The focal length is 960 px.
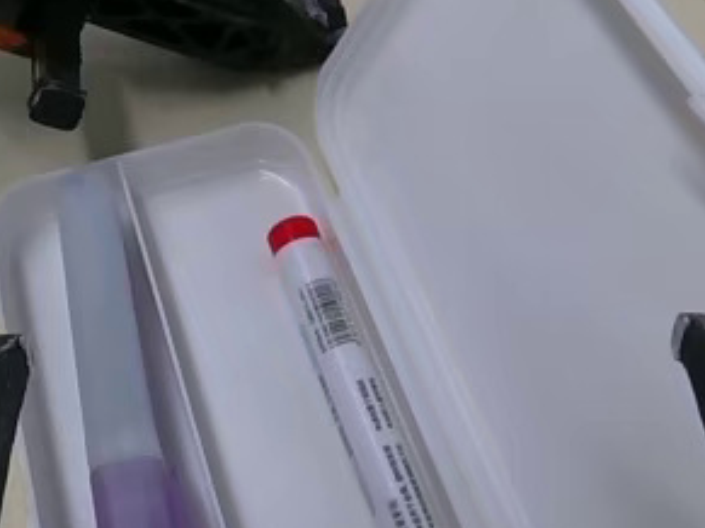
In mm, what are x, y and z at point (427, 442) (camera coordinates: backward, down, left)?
(-219, 41, -17)

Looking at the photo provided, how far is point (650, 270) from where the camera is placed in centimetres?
17.8

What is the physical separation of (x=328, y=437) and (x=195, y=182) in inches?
3.20

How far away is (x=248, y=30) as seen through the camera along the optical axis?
26.7cm

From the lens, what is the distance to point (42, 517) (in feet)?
0.68

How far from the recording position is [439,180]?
0.22m

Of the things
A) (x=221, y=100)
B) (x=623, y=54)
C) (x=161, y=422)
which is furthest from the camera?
(x=221, y=100)

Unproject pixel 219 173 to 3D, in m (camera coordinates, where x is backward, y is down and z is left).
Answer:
(-0.262, -0.025, 0.037)

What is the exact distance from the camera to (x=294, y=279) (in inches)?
9.53

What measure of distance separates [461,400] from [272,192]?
0.08 m

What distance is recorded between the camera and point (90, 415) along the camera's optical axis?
8.28 inches

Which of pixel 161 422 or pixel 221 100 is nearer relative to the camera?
pixel 161 422

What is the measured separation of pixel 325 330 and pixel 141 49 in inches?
4.54

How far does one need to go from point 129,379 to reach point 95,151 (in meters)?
0.08

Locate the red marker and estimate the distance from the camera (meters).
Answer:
(381, 473), 0.215 meters

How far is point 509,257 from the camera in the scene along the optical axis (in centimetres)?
20.6

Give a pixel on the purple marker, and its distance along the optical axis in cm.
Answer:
(122,451), 20.3 cm

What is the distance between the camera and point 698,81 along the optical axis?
0.542 ft

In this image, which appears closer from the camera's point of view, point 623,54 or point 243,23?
point 623,54
